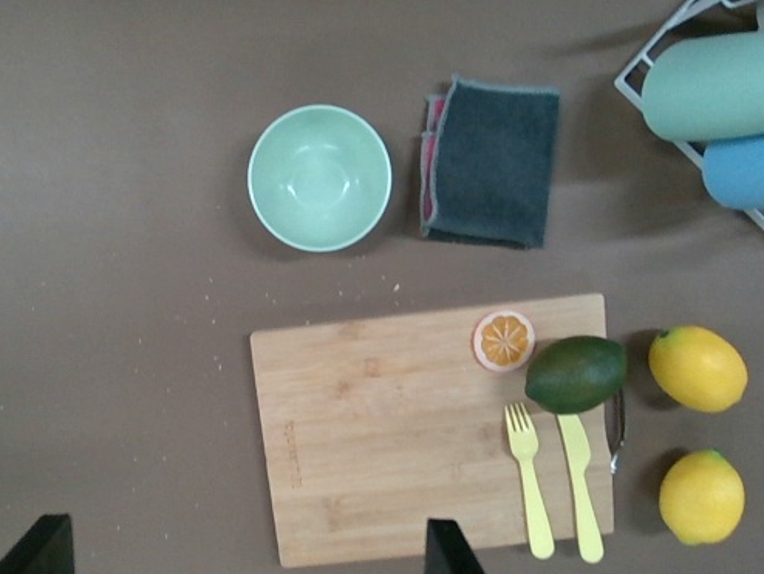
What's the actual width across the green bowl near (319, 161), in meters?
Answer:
approx. 0.120 m
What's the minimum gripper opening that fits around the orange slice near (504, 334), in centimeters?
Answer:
approx. 5.7 cm
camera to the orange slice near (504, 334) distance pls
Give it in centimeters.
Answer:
approx. 54.8 cm
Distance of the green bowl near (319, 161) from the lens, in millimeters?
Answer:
approx. 534 mm
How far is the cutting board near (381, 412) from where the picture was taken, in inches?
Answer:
approx. 22.3 in
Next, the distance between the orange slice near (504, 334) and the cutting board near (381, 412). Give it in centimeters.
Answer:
approx. 13.4 cm
